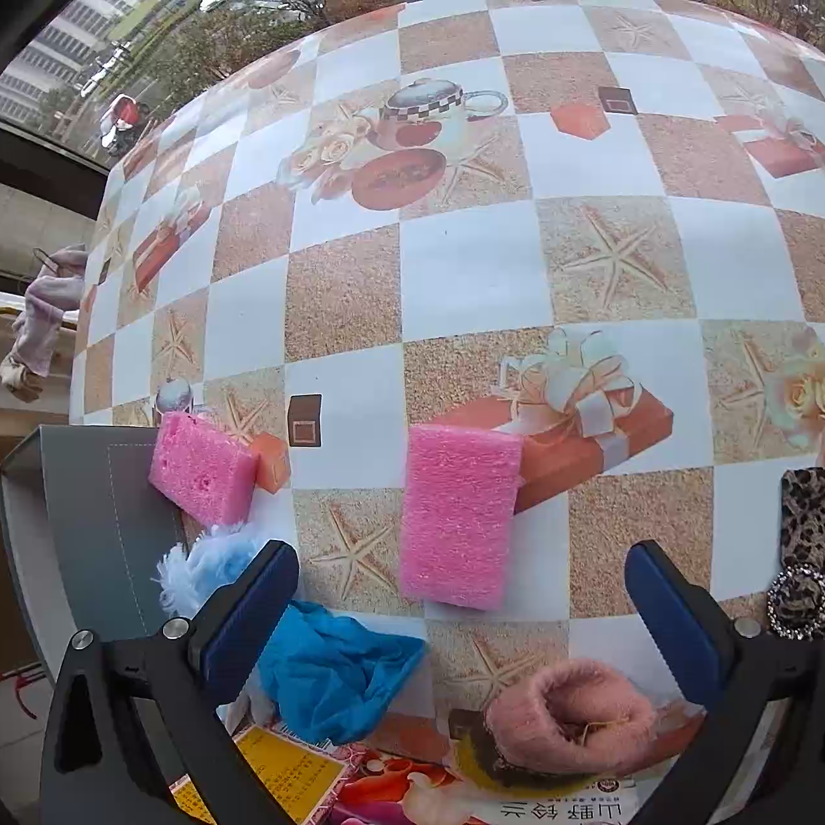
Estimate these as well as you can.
Please work out how wide the upright pink sponge is.
[A] 4 cm
[B] 2 cm
[C] 7 cm
[D] 1 cm
A
How far is the upright pink sponge @ (461, 514) from the pink knitted hat @ (569, 714)?
[A] 10 cm
[B] 6 cm
[C] 16 cm
A
In terms of distance to the camera, which is greater: the blue cloth or the table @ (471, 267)?
[A] the blue cloth
[B] the table
B
What's the depth to the upright pink sponge?
[A] 6 cm
[B] 10 cm
[C] 14 cm
[D] 21 cm
C
